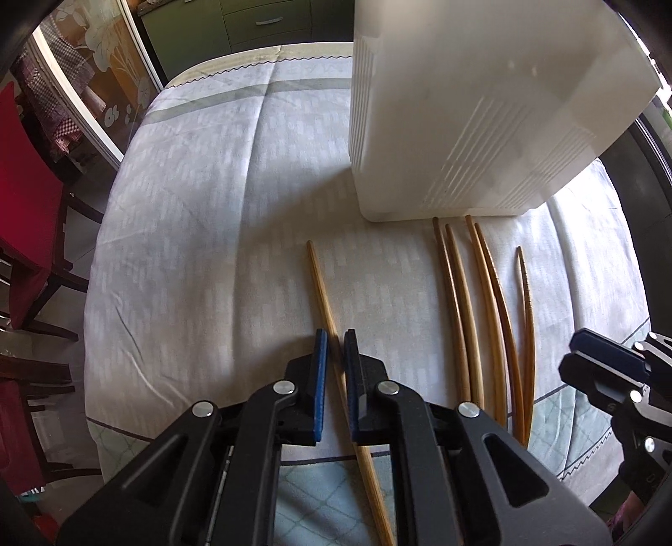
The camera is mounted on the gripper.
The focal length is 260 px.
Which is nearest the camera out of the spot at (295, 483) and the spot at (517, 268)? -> spot at (295, 483)
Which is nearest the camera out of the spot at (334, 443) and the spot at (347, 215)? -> spot at (334, 443)
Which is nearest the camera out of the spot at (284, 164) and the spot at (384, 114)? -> spot at (384, 114)
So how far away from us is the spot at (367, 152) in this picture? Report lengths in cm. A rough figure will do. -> 9
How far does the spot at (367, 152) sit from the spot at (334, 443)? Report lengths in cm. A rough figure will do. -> 14
